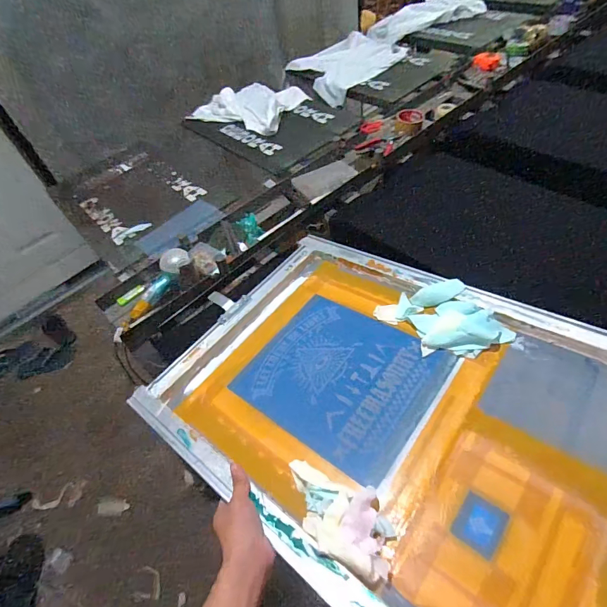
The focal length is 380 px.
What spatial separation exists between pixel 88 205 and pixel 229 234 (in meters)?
0.532

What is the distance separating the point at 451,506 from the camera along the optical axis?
495 millimetres

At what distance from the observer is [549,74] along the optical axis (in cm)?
129.6

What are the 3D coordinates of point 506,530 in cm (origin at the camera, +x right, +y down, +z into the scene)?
(24.9, 27.9, 47.1)

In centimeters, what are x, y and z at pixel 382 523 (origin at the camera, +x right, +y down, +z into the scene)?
(10.2, 28.6, 49.8)

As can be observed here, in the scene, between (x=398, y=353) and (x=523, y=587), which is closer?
(x=523, y=587)

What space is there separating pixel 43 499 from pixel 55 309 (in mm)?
1103

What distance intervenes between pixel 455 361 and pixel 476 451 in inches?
6.03

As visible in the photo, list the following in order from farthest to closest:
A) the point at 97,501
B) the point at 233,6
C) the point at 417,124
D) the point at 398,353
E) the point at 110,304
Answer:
the point at 233,6 → the point at 97,501 → the point at 417,124 → the point at 110,304 → the point at 398,353

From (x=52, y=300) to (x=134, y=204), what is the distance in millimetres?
1445

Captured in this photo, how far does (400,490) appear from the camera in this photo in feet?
1.712

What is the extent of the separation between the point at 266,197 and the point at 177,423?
27.06 inches

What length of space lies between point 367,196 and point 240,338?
56.3cm

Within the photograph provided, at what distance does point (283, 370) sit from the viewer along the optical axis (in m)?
0.702

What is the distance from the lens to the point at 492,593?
1.431ft

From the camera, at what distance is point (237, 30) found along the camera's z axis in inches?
82.99

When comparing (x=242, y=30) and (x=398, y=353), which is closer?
(x=398, y=353)

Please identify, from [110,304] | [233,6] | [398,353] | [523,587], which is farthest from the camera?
[233,6]

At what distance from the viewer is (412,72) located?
4.888ft

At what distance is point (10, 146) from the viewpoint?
1.860m

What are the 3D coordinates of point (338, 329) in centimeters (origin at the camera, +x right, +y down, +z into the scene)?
(6.8, 5.1, 74.0)

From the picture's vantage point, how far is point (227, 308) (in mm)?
814

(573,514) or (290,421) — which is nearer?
(573,514)
